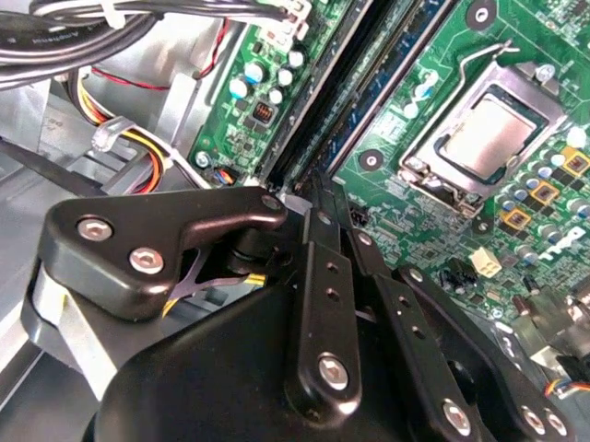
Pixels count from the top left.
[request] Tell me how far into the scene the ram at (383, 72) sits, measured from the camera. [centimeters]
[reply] 15.7 centimeters
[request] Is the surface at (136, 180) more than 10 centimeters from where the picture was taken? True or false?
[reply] True
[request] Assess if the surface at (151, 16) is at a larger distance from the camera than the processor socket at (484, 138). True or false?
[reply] False
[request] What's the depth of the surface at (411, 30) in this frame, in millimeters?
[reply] 149 millimeters
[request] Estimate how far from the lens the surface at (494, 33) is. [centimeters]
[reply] 15.0 centimeters
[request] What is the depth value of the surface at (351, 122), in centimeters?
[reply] 16.9 centimeters
